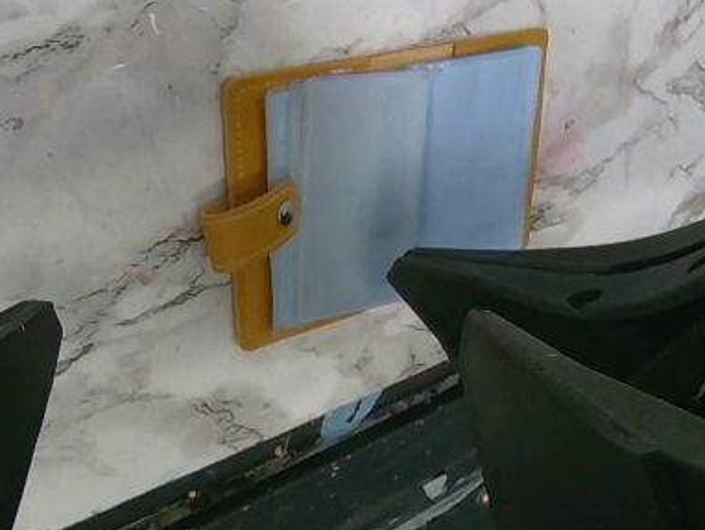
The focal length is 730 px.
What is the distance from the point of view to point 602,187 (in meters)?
0.392

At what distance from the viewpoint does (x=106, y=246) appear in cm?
22.6

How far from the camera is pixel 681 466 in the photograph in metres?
0.075

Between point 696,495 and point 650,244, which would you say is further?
point 650,244

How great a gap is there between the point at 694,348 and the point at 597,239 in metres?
0.244

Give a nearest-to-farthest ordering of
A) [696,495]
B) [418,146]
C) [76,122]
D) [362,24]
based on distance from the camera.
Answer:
[696,495] < [76,122] < [362,24] < [418,146]

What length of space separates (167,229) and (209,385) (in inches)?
2.71

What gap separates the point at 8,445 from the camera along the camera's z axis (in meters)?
0.120

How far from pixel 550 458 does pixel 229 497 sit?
24.0 cm

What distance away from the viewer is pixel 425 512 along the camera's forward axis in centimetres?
39.9

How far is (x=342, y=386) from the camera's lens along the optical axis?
1.060ft

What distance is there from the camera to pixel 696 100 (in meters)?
0.419

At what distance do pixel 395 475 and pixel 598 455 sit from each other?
301 mm

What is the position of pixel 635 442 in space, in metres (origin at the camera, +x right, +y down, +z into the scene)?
(0.031, 0.020, 0.085)

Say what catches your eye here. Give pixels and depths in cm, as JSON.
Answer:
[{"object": "holder", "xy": [397, 181], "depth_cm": 28.1}, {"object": "dark table rail", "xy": [296, 527], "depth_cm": 34.1}]

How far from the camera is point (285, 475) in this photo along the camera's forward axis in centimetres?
33.1

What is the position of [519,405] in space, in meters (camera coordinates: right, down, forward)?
(0.026, 0.022, 0.116)

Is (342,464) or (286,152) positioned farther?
(342,464)
